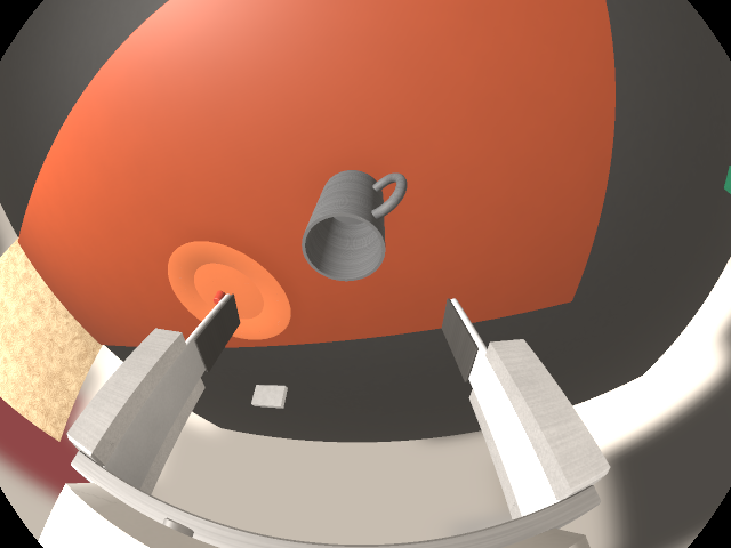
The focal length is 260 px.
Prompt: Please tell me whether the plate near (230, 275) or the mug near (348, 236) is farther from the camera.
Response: The plate

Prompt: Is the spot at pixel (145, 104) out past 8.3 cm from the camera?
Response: Yes

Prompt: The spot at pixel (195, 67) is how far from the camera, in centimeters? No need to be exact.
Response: About 19 cm

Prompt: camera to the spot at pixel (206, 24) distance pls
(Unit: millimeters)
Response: About 155 mm

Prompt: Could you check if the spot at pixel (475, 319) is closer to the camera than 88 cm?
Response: Yes

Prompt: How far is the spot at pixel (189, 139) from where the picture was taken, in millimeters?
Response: About 249 mm

